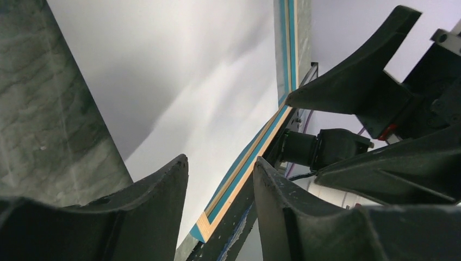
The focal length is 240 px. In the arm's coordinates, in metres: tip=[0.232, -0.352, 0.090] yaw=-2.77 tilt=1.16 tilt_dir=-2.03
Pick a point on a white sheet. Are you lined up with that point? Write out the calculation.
White sheet: at (175, 56)
Spot straight below the gripper: (139, 142)
Error right in the image ≈ 0.040 m
Error up in the image ≈ 0.068 m
Image right, in the arm's axes = (cos(yaw), sin(yaw)) = (cos(-2.77), sin(-2.77)) = (-0.932, -0.363)
Image up, in the arm's axes = (-sin(yaw), cos(yaw)) = (0.363, -0.932)
Move = error right × image right + error up × image up = 0.040 × (-0.932, -0.363) + 0.068 × (0.363, -0.932) = (-0.013, -0.078) m
New position = tip + move = (0.232, -0.352) + (-0.013, -0.078) = (0.219, -0.430) m
Length of the move = √((-0.013)² + (-0.078)²) = 0.079 m
Lined up (within 0.02 m)? 0.079 ≥ 0.02, so no
